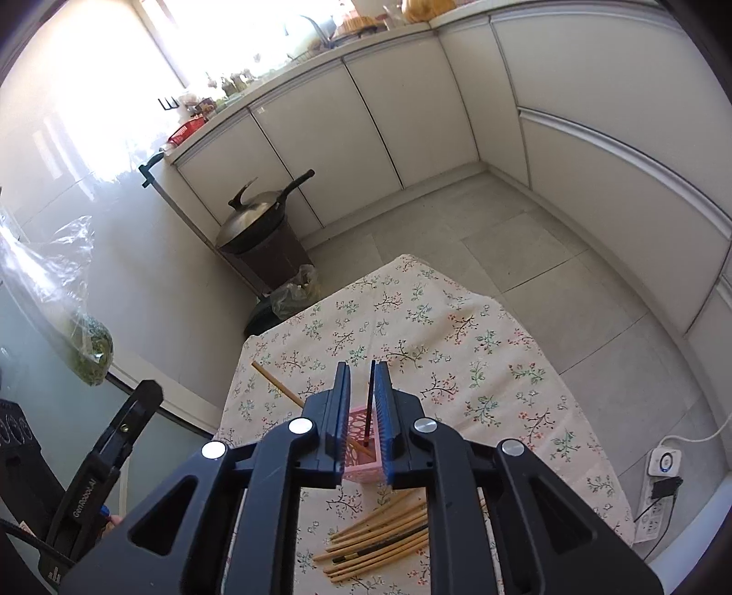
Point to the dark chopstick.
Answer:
(369, 403)

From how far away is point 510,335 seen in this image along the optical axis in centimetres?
39.0

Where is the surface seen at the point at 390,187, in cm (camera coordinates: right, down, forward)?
(12.9, -51.9, 119.6)

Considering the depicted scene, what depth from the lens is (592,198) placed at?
53.4 centimetres

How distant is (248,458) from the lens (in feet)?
0.216

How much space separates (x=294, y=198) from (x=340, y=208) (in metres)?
0.211

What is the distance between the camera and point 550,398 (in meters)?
0.299

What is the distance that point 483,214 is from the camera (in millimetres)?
1009

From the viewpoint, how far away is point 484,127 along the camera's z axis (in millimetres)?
909

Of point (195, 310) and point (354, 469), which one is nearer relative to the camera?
point (354, 469)

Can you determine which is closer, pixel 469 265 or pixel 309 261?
pixel 469 265

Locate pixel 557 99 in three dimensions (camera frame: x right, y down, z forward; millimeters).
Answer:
(501, -520, 441)

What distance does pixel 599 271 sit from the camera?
62.4 cm

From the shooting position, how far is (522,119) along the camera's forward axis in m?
0.650

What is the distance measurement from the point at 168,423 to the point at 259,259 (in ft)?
2.274

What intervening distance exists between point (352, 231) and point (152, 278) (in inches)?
36.20

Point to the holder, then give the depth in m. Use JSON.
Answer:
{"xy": [362, 451], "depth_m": 0.317}

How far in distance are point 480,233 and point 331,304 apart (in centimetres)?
66.6

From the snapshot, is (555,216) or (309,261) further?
(309,261)
